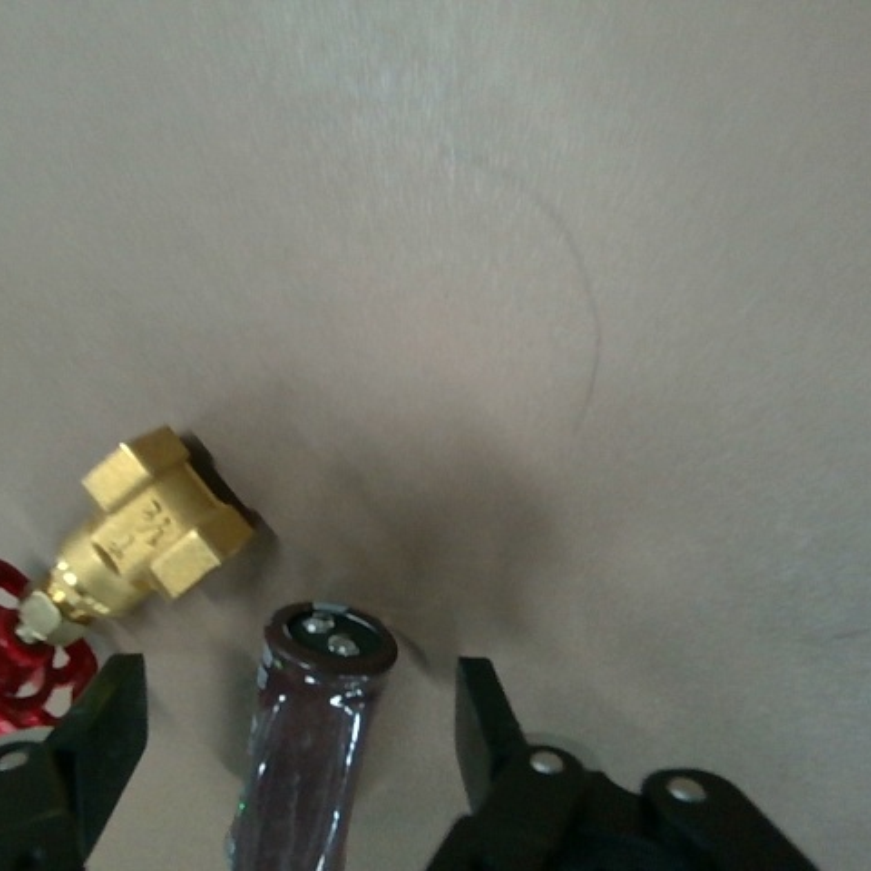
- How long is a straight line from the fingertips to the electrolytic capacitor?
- About 0.9 inches straight-line.
